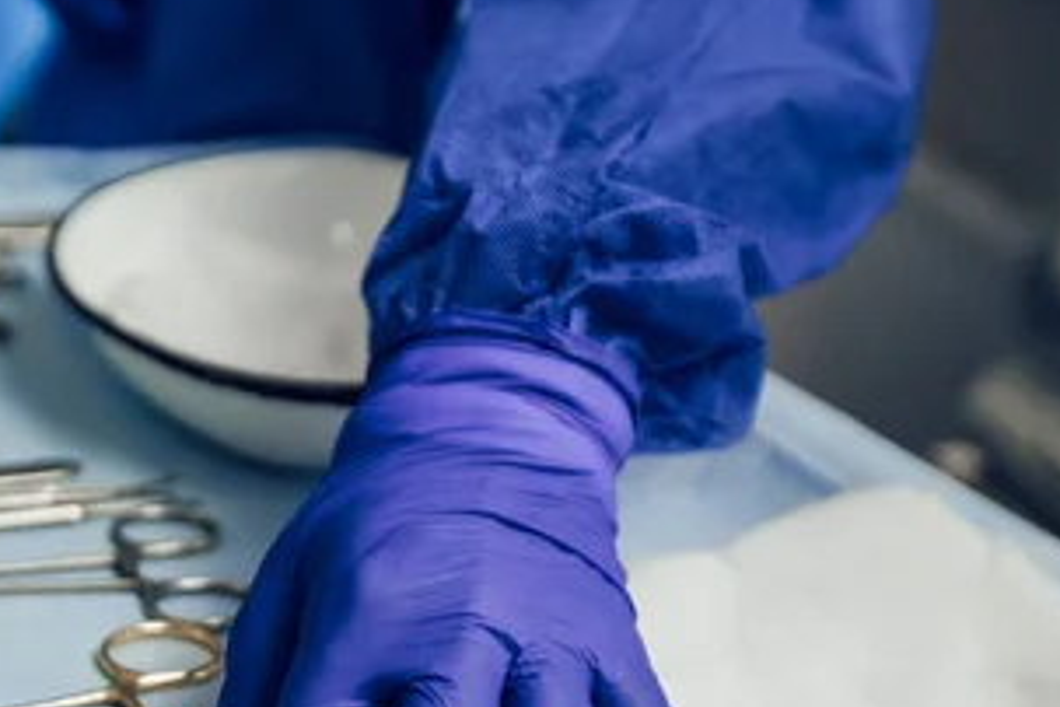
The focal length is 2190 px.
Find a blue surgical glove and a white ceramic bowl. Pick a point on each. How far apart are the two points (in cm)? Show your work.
Blue surgical glove: at (435, 656), depth ≈ 50.7 cm
White ceramic bowl: at (236, 288), depth ≈ 77.2 cm
Gap in the image plane ≈ 14.1 cm
Depth gap = 77.2 - 50.7 = 26.5 cm
Total distance = √(gap in the image plane² + depth gap²) = √(14.1² + 26.5²) = 30.0 cm
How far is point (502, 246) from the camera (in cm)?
59.7
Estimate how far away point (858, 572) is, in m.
0.615
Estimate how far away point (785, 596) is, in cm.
60.9
